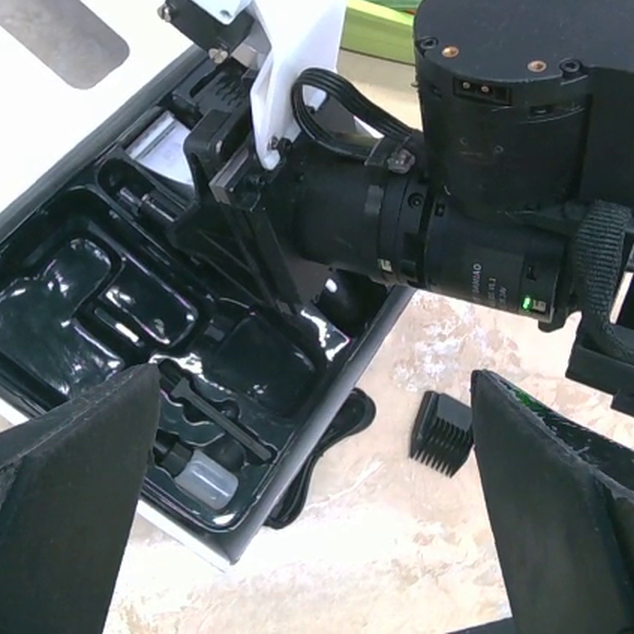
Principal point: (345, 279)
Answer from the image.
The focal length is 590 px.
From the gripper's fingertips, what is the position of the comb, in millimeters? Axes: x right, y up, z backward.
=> (80, -100, -286)
